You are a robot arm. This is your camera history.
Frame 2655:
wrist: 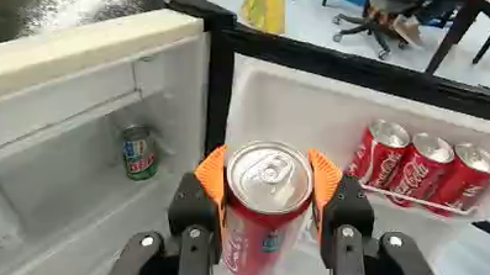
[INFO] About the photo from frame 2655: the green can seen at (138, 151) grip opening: 7cm
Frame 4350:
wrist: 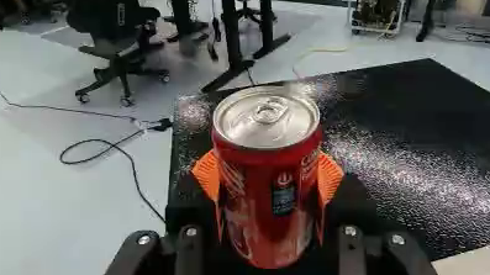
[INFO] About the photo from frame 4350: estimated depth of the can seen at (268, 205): 15cm
